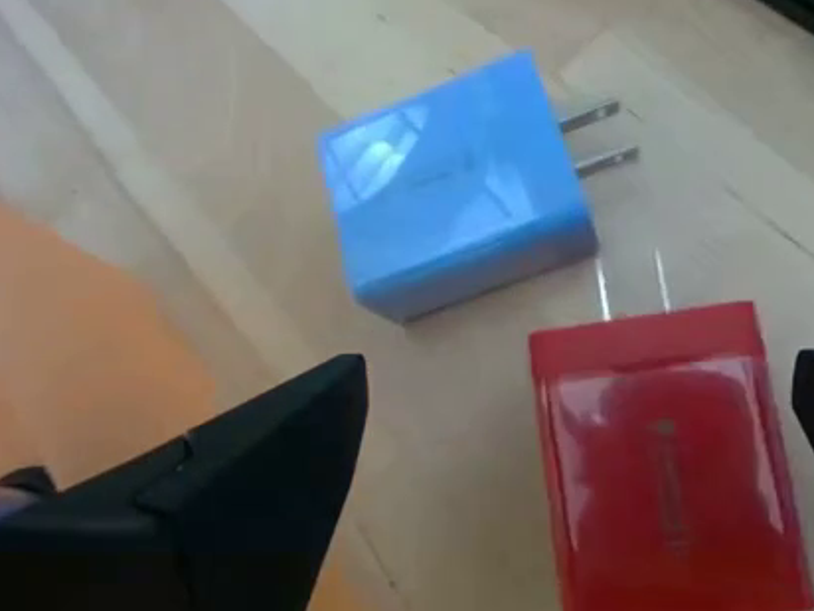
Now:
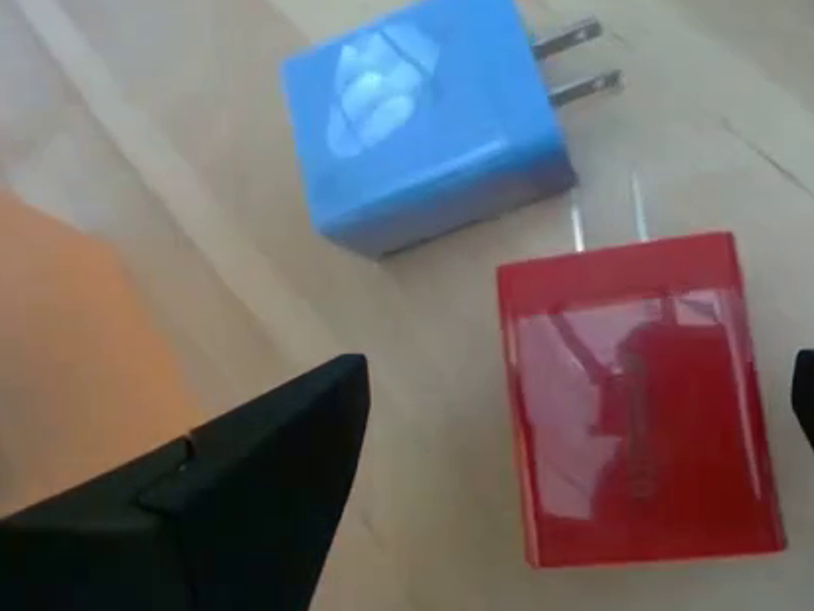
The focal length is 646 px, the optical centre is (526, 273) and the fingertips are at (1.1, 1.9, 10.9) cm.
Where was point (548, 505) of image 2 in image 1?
[582, 565]
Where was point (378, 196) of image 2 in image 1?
[408, 266]
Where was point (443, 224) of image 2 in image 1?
[469, 291]
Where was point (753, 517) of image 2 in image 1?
[783, 575]
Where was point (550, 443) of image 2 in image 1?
[583, 504]
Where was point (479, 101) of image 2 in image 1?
[508, 177]
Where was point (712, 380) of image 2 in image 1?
[738, 441]
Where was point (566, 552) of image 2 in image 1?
out of view
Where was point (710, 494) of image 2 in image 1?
[741, 553]
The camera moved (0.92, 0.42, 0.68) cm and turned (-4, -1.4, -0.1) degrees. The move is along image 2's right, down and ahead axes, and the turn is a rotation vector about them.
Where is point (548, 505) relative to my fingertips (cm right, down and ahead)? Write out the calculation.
Same point in image 1: (582, 565)
Lens distortion: small
Corrected for the turn = (582, 565) rotated by (4, 1.4, 0.1) degrees = (596, 513)
Shift in x = 596 - 548 = 48 px
Pixels from centre = 596 - 526 = 70 px
Depth = (focal length * move right - pixels from centre * move ahead) / shift = (646 * 0.92 - 70 * 0.68) / 48 = (594.32 - 47.6) / 48 = 546.72 / 48 = 11.4 cm
Right of the camera = (x - centre x) * depth / focal length = (548 - 526) * 11.4 / 646 = 0.4 cm
Down from the camera = (y - centre y) * depth / focal length = (505 - 273) * 11.4 / 646 = 4.1 cm
From the fingertips = (right, down, depth) - fingertips = (0.4, 4.1, 11.4) - (1.1, 1.9, 10.9) = (-0.7, 2.2, 0.5) cm
Between the fingers? no
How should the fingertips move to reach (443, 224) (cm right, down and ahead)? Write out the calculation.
Same point in image 1: (469, 291)
Lens distortion: small
Corrected for the turn = (469, 291) rotated by (4, 1.4, 0.1) degrees = (485, 246)
Shift in x = 485 - 443 = 42 px
Pixels from centre = 485 - 526 = -41 px
Depth = (focal length * move right - pixels from centre * move ahead) / shift = (646 * 0.92 - (-41) * 0.68) / 42 = (594.32 - (-27.88)) / 42 = 622.2 / 42 = 14.8 cm
Right of the camera = (x - centre x) * depth / focal length = (443 - 526) * 14.8 / 646 = -1.9 cm
Down from the camera = (y - centre y) * depth / focal length = (224 - 273) * 14.8 / 646 = -1.1 cm
From the fingertips = (right, down, depth) - fingertips = (-1.9, -1.1, 14.8) - (1.1, 1.9, 10.9) = (-3.0, -3.0, 3.9) cm
Between the fingers? no
